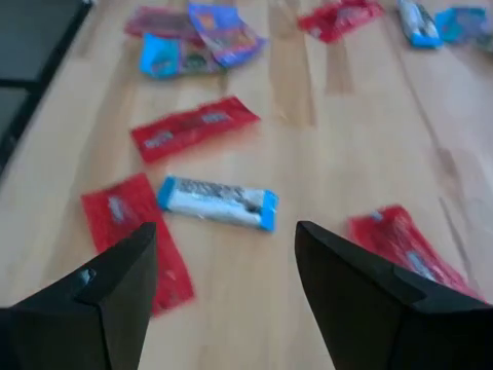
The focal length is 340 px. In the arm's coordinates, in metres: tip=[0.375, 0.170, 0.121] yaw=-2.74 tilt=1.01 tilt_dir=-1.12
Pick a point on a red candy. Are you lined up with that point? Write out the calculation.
Red candy: pixel (183, 128)
Going straight down, the gripper lands at: (236, 333)
Error right in the image ≈ -0.040 m
Error up in the image ≈ 0.168 m
Image right, in the arm's axes = (cos(yaw), sin(yaw)) = (cos(-2.74), sin(-2.74)) = (-0.920, -0.391)
Image up, in the arm's axes = (-sin(yaw), cos(yaw)) = (0.391, -0.920)
Move = error right * image right + error up * image up = -0.040 * (-0.920, -0.391) + 0.168 * (0.391, -0.920) = (0.102, -0.139) m
Target = tip + move = (0.375, 0.170) + (0.102, -0.139) = (0.477, 0.031) m
Distance to move = sqrt(0.102^2 + (-0.139)^2) = 0.172 m
Lined up (within 0.02 m)? 0.172 >= 0.02, so no
